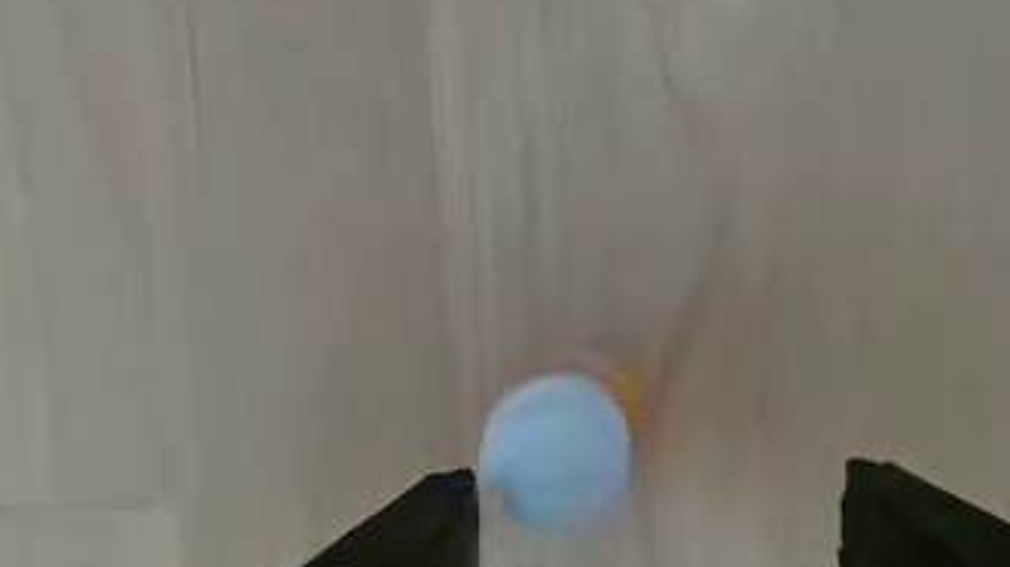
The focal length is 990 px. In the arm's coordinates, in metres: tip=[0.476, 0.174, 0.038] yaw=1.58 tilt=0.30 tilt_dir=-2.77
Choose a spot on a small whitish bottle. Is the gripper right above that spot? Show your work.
Small whitish bottle: at (556, 452)
Where the gripper would land: (658, 426)
Error right in the image ≈ -0.011 m
Error up in the image ≈ 0.004 m
Image right, in the arm's axes = (cos(yaw), sin(yaw)) = (cos(1.58), sin(1.58)) = (-0.009, 1.000)
Image up, in the arm's axes = (-sin(yaw), cos(yaw)) = (-1.000, -0.009)
Move = error right * image right + error up * image up = -0.011 * (-0.009, 1.000) + 0.004 * (-1.000, -0.009) = (-0.004, -0.011) m
Target = tip + move = (0.476, 0.174) + (-0.004, -0.011) = (0.472, 0.163) m
Length of the move = sqrt((-0.004)^2 + (-0.011)^2) = 0.012 m
Lined up (within 0.02 m)? 0.012 < 0.02, so yes
